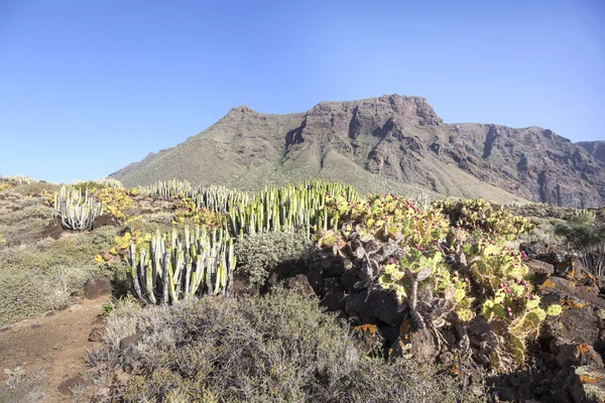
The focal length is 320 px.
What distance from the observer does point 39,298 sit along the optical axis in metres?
5.67

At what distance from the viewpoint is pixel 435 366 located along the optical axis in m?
3.13

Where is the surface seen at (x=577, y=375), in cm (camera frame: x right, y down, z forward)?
(211, 134, 249)

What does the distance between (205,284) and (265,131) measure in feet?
245

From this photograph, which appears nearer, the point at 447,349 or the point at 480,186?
the point at 447,349

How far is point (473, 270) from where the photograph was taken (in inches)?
162

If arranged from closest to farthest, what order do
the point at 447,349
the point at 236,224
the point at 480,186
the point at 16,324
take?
the point at 447,349
the point at 16,324
the point at 236,224
the point at 480,186

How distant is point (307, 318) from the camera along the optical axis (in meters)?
3.86

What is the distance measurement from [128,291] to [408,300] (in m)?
4.88

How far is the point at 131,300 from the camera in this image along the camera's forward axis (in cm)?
554

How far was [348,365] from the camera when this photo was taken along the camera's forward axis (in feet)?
9.96

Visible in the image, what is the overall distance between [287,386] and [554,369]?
253 centimetres

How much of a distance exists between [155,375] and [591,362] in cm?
388

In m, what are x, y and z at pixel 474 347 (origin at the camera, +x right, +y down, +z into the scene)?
(1.78, 1.51, 3.35)

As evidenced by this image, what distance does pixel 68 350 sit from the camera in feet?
14.3

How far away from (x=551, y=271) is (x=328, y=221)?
4.22 m

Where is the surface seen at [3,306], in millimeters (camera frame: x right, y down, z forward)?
(-4858, 1712, 5258)

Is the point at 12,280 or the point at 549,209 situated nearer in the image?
the point at 12,280

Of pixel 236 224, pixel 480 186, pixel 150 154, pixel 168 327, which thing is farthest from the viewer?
pixel 150 154

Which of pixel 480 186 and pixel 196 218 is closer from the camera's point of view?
pixel 196 218

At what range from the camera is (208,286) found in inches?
219

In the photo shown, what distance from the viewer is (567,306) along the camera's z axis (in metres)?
3.59

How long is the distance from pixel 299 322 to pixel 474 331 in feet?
6.07
